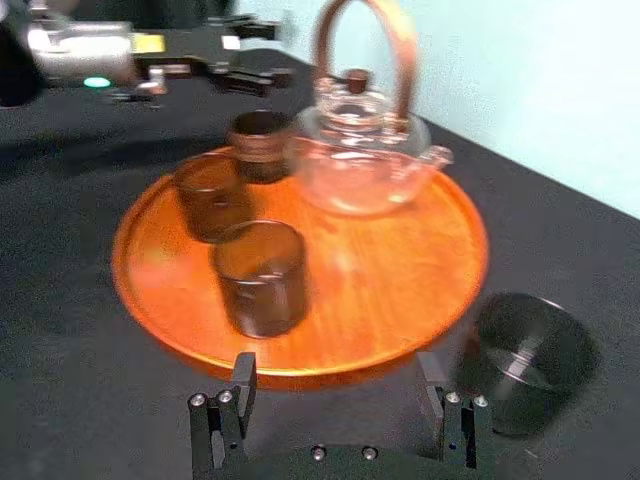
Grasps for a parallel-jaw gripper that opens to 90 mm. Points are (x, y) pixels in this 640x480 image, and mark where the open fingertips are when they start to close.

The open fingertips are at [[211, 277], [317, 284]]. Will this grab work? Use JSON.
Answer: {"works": true}

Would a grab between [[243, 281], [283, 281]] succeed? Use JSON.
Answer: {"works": false, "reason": "misses"}

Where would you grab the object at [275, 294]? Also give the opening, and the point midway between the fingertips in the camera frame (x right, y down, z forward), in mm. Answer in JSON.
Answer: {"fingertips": [[203, 289], [321, 269]], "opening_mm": 85, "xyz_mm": [-42, 24, 284]}

